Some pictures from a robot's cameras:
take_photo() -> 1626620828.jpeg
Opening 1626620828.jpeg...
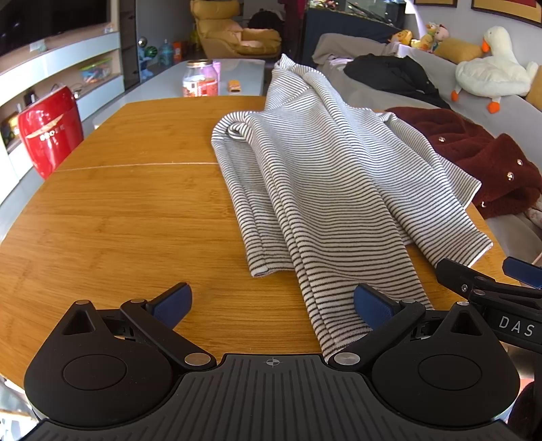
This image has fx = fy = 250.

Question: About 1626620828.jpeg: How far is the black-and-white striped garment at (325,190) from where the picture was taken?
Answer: About 23.3 cm from the camera.

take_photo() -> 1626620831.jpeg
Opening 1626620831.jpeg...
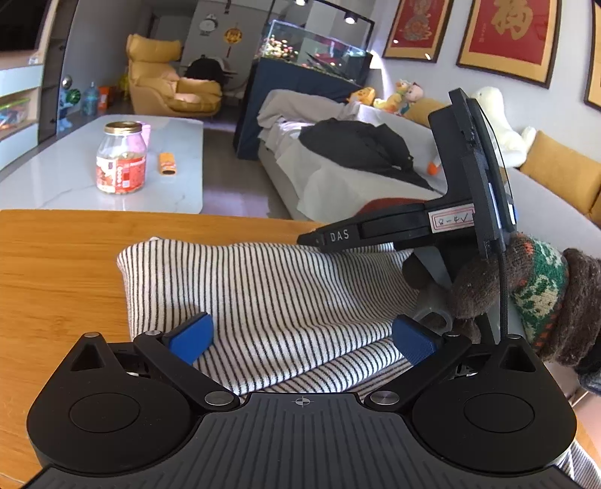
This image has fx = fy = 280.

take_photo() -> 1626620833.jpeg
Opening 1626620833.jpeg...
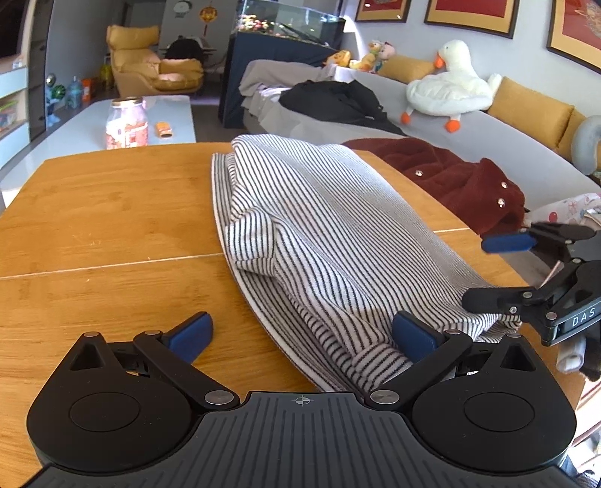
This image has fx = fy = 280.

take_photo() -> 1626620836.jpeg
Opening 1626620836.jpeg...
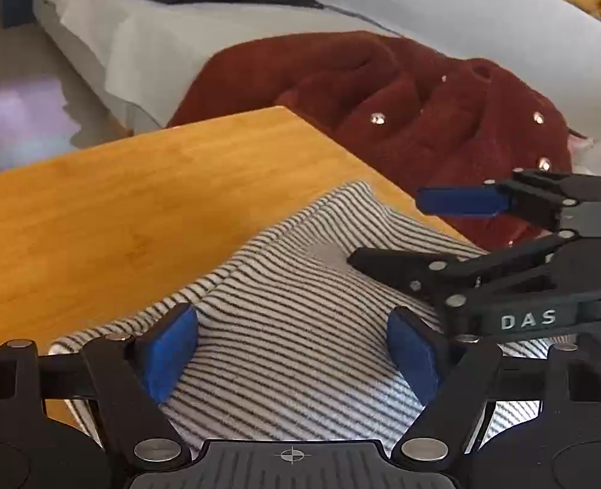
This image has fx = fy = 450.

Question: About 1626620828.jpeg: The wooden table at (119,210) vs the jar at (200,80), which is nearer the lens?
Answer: Looks like the wooden table.

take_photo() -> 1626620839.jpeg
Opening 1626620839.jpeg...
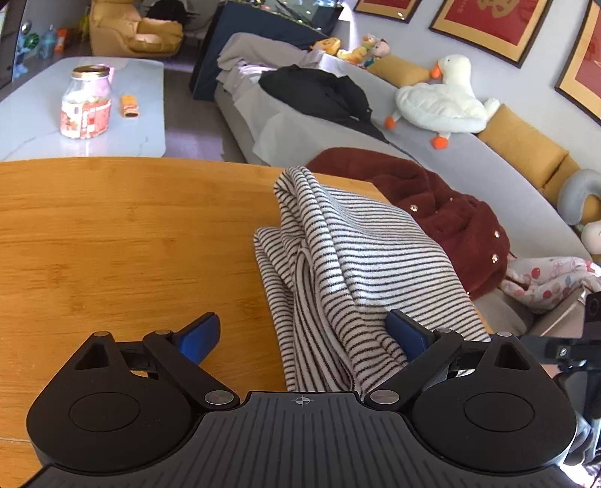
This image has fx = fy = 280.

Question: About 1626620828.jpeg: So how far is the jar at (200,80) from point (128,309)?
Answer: Around 79.7 cm, point to point.

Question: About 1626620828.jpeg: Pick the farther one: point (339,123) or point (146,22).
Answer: Point (146,22) is the farther one.

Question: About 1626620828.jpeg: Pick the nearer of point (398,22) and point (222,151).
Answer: Point (222,151) is the nearer one.

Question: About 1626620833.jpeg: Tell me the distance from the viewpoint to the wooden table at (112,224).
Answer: Somewhere near 20.6 cm.

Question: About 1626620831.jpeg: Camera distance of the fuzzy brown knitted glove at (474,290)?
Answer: Maybe 13.9 cm.

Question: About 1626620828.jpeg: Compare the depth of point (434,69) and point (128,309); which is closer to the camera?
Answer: Looks like point (128,309).

